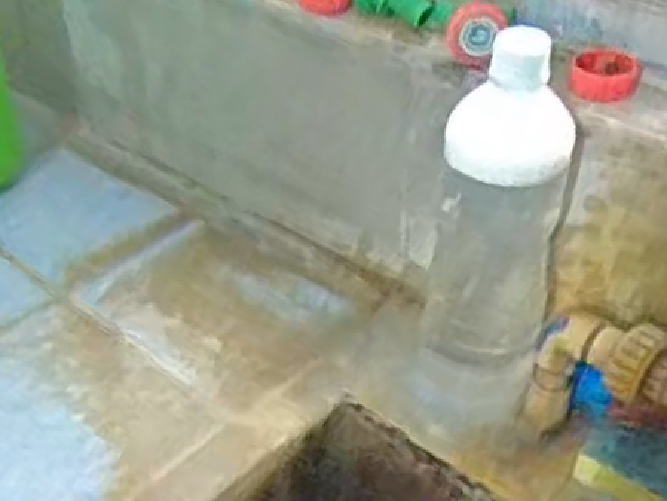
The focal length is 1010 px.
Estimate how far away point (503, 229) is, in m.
0.60
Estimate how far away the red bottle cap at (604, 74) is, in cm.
61.4
